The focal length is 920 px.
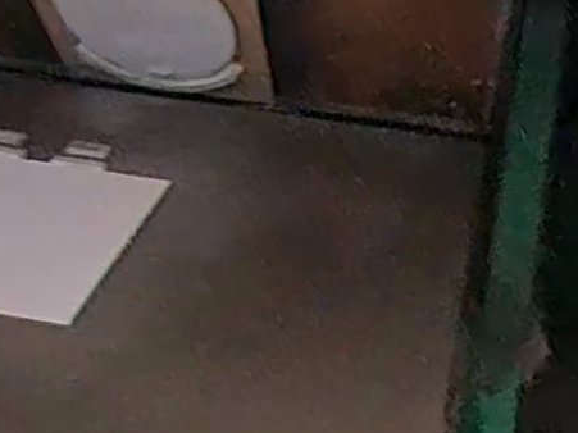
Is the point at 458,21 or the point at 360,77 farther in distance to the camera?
the point at 360,77

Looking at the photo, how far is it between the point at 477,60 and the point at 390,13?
15.9 cm

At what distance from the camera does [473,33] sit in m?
1.188

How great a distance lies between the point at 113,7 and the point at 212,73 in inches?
6.05

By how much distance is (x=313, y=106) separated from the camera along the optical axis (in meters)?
1.277

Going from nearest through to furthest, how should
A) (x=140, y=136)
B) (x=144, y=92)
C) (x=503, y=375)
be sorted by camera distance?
1. (x=503, y=375)
2. (x=140, y=136)
3. (x=144, y=92)

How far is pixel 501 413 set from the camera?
3.016ft

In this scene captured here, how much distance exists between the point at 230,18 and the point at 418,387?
0.538m

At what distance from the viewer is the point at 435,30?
1.191 m

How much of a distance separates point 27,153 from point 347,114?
41.1 cm

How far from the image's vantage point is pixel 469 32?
118.2 centimetres

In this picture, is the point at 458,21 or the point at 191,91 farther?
the point at 191,91

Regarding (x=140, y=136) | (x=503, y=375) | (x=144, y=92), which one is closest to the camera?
(x=503, y=375)

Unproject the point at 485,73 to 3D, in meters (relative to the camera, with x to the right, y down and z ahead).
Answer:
(0.278, -0.203, 1.285)

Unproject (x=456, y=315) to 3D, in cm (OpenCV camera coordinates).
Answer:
(18.2, 10.8, 98.1)

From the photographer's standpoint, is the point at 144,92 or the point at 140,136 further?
the point at 144,92

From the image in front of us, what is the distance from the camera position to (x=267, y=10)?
3.747ft

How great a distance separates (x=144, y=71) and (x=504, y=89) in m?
0.515

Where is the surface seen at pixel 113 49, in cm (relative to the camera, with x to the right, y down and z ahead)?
(-23.9, -22.9, 128.6)

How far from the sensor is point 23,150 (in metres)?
1.090

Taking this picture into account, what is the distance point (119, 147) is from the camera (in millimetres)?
1143

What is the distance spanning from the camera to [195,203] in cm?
106.4

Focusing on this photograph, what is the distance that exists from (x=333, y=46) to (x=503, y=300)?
43.2 centimetres
